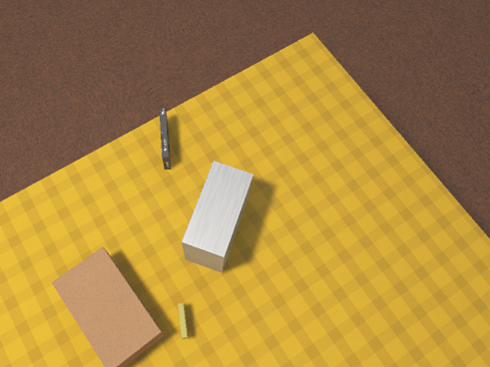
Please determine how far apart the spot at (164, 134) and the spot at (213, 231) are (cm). 22.0
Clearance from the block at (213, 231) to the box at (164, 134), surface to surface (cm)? 8.3
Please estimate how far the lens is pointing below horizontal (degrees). 70
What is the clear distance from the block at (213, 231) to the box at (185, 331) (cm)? 7.0
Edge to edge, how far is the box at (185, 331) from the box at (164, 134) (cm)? 24.1
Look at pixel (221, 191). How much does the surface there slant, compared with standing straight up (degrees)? 90
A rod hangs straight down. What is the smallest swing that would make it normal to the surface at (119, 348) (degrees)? 0
